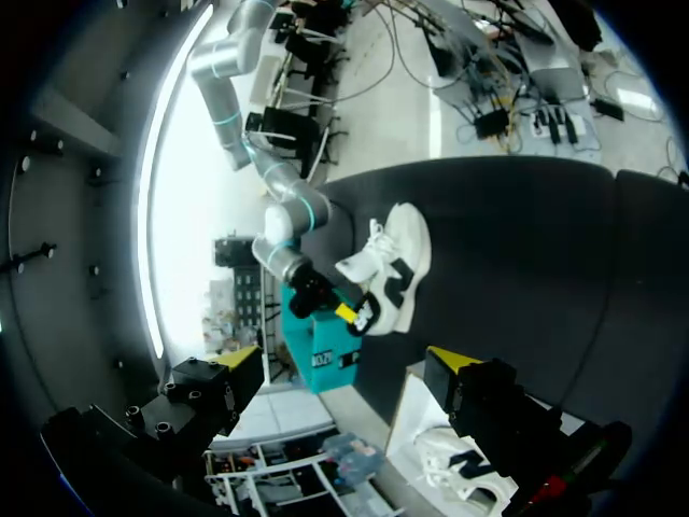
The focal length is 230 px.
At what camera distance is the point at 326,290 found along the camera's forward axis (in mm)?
504

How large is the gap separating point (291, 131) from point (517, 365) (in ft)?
8.282

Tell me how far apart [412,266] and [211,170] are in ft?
10.597

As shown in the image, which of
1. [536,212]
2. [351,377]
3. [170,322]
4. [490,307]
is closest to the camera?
[536,212]

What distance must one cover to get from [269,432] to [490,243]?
3.257m

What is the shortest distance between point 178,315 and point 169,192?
1.847 metres

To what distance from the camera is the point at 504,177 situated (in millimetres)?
281

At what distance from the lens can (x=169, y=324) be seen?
8.910 ft

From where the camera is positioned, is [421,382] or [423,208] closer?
[421,382]

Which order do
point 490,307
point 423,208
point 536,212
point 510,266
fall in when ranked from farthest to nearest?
1. point 423,208
2. point 490,307
3. point 510,266
4. point 536,212

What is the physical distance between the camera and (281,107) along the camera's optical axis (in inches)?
90.60

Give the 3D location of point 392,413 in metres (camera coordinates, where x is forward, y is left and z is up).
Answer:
(0.532, -0.129, -0.415)

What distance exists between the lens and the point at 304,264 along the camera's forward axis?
1.819 feet

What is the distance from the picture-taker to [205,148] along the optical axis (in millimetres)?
2454

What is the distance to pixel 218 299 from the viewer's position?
9.661ft

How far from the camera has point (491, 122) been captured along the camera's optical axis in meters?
0.765

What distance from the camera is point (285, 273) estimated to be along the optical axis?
0.542 meters

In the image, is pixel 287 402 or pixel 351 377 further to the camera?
pixel 287 402

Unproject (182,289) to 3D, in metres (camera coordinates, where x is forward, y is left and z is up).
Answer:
(2.731, 2.430, -0.357)

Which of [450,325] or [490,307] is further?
[450,325]

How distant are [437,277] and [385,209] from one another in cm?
22.8

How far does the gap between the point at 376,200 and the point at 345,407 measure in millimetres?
2710

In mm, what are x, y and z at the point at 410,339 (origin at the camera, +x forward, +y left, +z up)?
(487, -147, -171)
